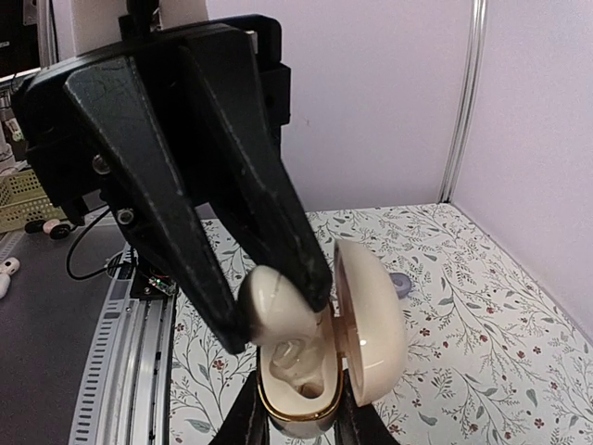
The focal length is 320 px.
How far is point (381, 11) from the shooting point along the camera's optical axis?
0.593 m

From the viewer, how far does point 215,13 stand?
539mm

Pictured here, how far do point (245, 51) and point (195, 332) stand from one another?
438 millimetres

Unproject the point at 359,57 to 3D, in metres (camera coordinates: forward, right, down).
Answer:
(0.646, 0.142, -0.373)

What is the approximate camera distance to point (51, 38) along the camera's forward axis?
17.97 inches

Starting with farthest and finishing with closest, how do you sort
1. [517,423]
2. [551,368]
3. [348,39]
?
[348,39], [551,368], [517,423]

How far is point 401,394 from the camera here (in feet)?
1.168

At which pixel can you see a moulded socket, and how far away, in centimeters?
[298,354], 7.4 centimeters

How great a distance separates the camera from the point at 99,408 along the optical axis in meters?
0.301

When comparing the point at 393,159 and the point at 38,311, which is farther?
the point at 393,159

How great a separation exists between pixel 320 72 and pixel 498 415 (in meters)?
0.718

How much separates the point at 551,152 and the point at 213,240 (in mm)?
745

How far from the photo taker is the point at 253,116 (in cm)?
6.7

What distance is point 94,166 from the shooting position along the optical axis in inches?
3.65

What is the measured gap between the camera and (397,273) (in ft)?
1.748

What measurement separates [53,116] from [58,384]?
444 mm

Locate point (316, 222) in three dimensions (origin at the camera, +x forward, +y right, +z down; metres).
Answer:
(0.716, 0.043, 0.005)

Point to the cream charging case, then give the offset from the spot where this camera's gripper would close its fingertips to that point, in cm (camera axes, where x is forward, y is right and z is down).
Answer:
[298,394], offset (-2.4, -0.1, -1.0)

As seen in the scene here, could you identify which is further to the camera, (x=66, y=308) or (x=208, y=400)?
(x=66, y=308)
